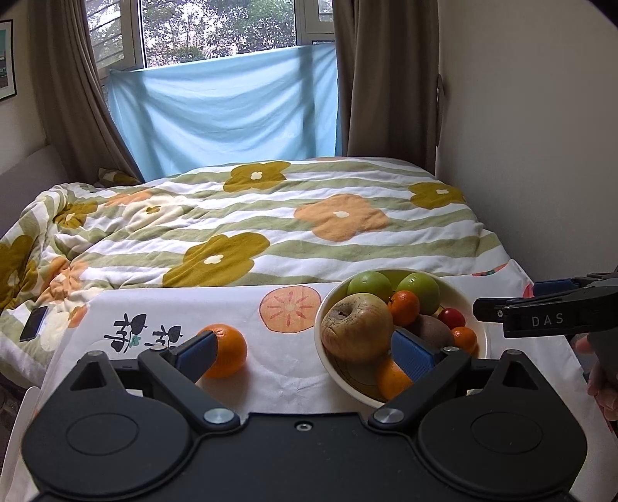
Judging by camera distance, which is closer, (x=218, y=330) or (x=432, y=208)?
(x=218, y=330)

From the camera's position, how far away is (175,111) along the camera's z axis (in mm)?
1309

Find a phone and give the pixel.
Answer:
(34, 328)

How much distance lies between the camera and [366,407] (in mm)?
258

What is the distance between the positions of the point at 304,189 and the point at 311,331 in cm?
79.9

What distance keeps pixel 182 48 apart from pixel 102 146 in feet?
2.411

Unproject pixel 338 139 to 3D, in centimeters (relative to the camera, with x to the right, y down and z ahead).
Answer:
(18.5, -69.7, 144.9)

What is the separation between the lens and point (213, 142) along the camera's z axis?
1449 millimetres

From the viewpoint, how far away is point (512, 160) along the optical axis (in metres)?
0.774

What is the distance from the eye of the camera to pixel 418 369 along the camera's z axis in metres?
0.107

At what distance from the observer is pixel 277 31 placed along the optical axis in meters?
1.125

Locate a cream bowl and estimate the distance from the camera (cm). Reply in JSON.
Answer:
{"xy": [462, 302], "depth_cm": 31.8}

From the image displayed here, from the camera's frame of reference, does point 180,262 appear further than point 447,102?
No

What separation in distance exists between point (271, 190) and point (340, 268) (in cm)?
50.5

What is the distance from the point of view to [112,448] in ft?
0.137

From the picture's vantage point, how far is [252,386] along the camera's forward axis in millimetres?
285

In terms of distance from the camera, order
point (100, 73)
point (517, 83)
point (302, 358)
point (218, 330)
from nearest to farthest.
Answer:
point (218, 330) < point (302, 358) < point (517, 83) < point (100, 73)

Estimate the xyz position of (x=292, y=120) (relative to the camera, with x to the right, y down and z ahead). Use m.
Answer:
(-0.062, -0.805, 1.427)

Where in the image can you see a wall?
(541, 155)

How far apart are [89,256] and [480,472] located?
3.735ft
